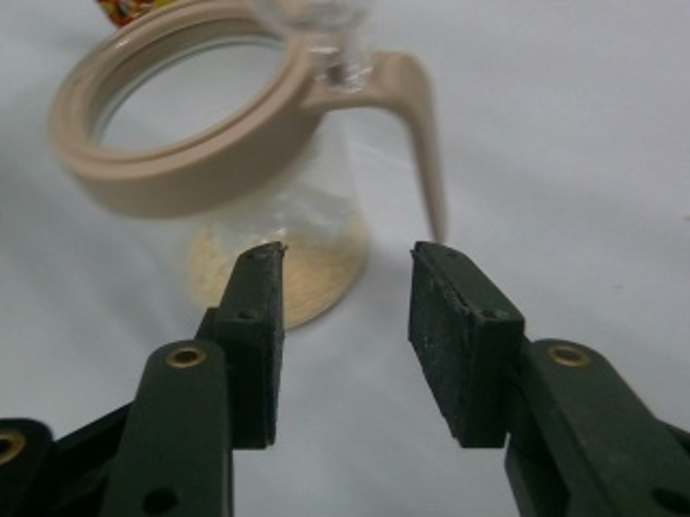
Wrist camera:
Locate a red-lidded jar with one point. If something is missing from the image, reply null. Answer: null
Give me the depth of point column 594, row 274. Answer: ~169 millimetres
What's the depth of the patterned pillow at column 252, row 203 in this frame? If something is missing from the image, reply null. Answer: null
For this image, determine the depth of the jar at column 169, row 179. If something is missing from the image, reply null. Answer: ~108 millimetres
